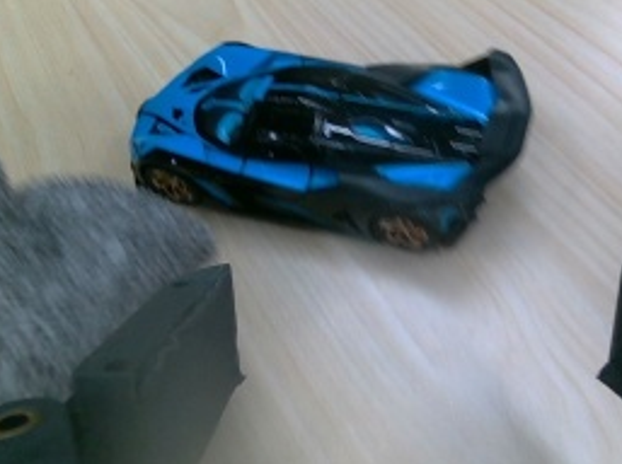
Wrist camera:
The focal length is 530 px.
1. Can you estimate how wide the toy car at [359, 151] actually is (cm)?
Somewhere near 5.8 centimetres.
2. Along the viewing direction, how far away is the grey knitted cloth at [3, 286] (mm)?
Roughly 117 millimetres from the viewpoint.
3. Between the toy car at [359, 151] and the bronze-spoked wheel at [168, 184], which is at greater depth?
The bronze-spoked wheel.
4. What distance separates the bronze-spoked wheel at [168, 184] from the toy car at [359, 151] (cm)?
Close to 7.8 centimetres.
